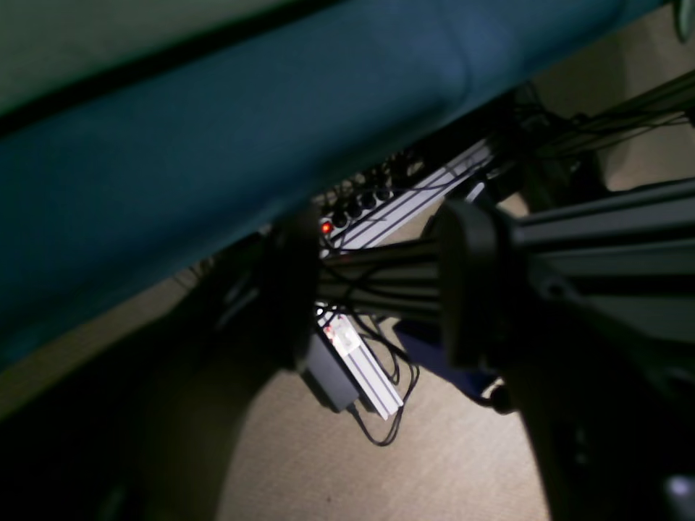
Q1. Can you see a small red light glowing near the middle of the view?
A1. Yes, there is one.

Q2. Give me the range from the camera to the point at (315, 82). Answer in centimeters.
A2. 17.0 cm

Q3. Say the depth of the point at (121, 137). Answer in centimeters.
A3. 15.1 cm

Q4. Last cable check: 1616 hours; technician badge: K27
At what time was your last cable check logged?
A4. The last cable check was logged at 1616 hours.

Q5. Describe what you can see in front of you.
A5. I'm looking down at a dim area with a beige floor, where white power strips and dark cables lie around some grey bars. A large blue surface crosses the upper left of the view. My dark gripper fingers are blurry in the foreground.

Q6. Looking at this photo, would you say the point at (66, 28) is nearer to the camera than the white power strip at (399, 202)? (Y/N)
A6. Y

Q7. What is the distance between the point at (121, 137) and the white power strip at (399, 202), measured point to point? Answer in centimeters.
A7. 92.1 cm

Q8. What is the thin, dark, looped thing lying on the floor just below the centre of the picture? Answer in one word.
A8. Cable

